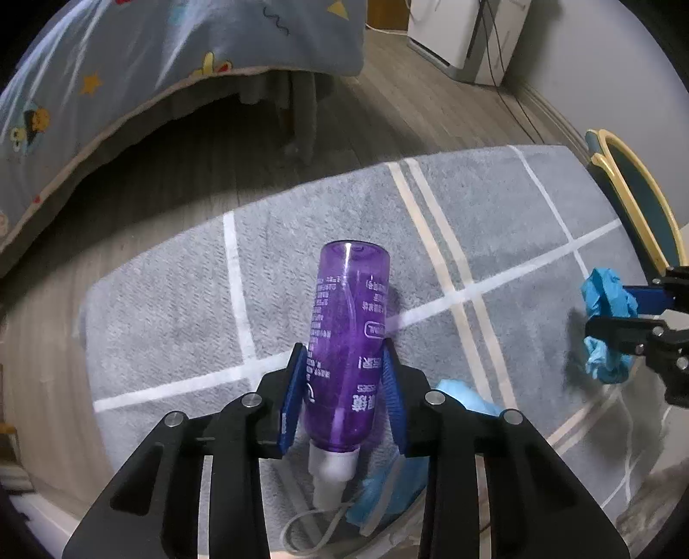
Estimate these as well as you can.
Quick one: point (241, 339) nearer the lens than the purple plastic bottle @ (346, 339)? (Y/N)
N
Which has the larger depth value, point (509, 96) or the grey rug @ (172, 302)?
point (509, 96)
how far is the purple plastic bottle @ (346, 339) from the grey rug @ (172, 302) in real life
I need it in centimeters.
11.4 cm
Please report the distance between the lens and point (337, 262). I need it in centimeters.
10.8 cm
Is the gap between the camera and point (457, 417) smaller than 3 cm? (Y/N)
N
